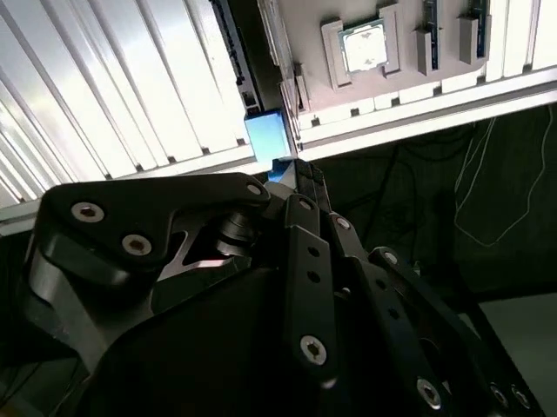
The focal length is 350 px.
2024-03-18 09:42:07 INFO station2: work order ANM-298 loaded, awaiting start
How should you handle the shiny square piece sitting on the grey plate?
Gently, by its edges
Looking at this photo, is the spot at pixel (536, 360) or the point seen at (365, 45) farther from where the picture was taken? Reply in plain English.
I'd go with the spot at pixel (536, 360).
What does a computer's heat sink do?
It draws heat away from components such as the processor so they don't overheat.
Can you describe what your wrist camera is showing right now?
My black gripper fingers are holding a small light-blue item over a grooved metal surface, next to a grey fixture plate with a shiny square piece on it.
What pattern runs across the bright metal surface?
Parallel straight grooves
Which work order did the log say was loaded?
The log says work order ANM-298 was loaded.
